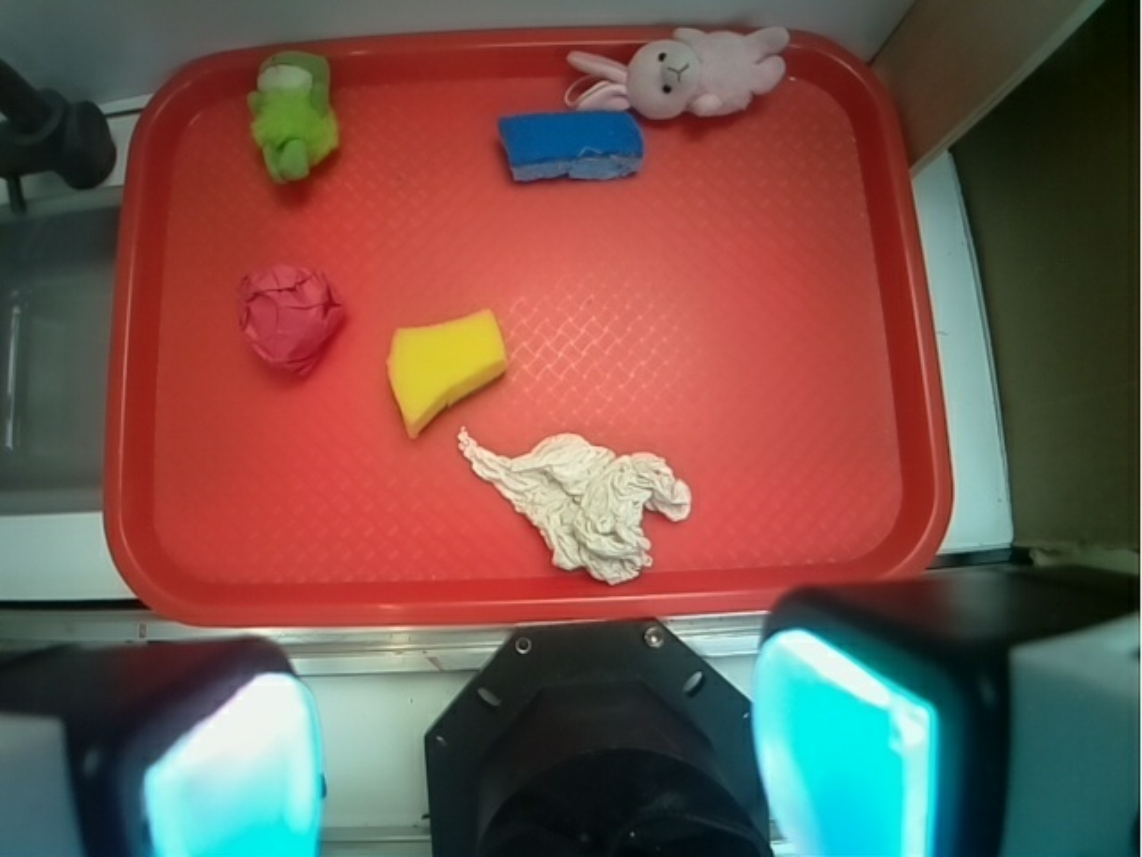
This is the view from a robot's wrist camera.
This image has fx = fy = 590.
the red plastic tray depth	29.8 centimeters.
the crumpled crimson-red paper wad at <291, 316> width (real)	4.7 centimeters.
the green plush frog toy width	4.0 centimeters.
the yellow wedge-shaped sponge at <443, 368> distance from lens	26.3 centimeters.
